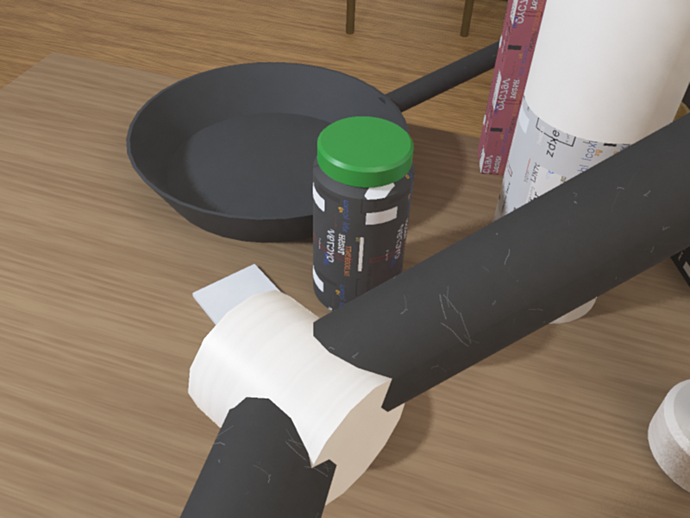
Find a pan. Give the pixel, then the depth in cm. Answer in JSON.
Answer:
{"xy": [262, 139], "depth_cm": 63.6}

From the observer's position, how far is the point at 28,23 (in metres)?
2.180

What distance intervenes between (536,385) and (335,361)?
26.9cm

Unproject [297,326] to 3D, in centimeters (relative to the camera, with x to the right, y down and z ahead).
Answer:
(-1.6, 2.3, 22.7)

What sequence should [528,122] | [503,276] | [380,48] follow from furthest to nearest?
[380,48]
[528,122]
[503,276]

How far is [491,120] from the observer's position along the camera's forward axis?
0.579 metres

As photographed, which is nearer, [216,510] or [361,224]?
[216,510]

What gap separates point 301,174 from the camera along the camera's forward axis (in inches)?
23.53

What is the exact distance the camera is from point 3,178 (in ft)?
1.923

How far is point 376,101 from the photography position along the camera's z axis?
0.627m

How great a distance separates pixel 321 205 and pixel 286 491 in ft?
0.824

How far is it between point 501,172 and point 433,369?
0.424 m

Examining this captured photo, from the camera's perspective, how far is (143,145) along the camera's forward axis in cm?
57.5

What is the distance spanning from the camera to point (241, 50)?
6.875 feet

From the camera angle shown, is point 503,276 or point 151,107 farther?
point 151,107

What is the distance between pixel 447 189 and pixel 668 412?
10.69 inches

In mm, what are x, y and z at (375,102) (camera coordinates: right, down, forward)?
(29, -147, 628)

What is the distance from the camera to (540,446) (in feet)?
1.352
